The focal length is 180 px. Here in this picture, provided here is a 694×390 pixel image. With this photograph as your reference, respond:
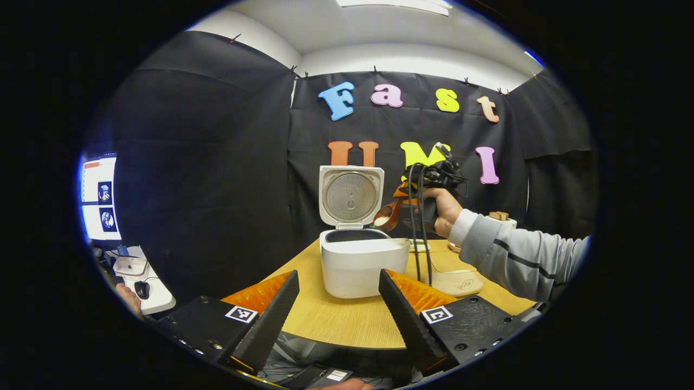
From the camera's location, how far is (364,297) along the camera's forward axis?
366 mm

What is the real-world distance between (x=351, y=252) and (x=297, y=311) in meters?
0.21

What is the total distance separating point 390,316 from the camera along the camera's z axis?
0.29 meters

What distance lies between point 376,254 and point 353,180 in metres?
0.30

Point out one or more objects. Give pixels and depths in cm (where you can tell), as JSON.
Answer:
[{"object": "monitor", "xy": [100, 197]}, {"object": "white rice cooker", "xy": [362, 264], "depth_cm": 34.8}, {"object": "wooden spoon", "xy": [387, 215]}, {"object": "wooden table", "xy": [347, 325], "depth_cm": 26.6}, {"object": "pale wooden board", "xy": [455, 281], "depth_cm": 34.1}, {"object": "mouse", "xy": [142, 290]}]

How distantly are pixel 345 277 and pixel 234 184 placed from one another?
0.69 meters

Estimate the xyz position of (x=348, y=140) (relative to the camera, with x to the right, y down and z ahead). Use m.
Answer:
(0.011, -0.391, 1.004)

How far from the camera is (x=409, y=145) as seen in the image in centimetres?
94.7

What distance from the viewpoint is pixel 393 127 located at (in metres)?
0.96

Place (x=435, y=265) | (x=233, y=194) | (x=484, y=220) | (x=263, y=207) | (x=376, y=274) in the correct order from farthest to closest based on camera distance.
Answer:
1. (x=263, y=207)
2. (x=233, y=194)
3. (x=435, y=265)
4. (x=376, y=274)
5. (x=484, y=220)

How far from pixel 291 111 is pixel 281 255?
3.557ft

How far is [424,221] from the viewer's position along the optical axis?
0.32 m

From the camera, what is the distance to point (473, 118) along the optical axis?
821 mm

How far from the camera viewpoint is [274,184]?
922 mm

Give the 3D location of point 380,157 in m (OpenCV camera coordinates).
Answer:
(0.198, -0.261, 0.978)

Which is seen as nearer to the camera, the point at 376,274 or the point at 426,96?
the point at 376,274

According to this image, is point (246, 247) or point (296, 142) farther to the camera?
point (296, 142)

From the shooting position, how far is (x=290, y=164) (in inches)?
40.11
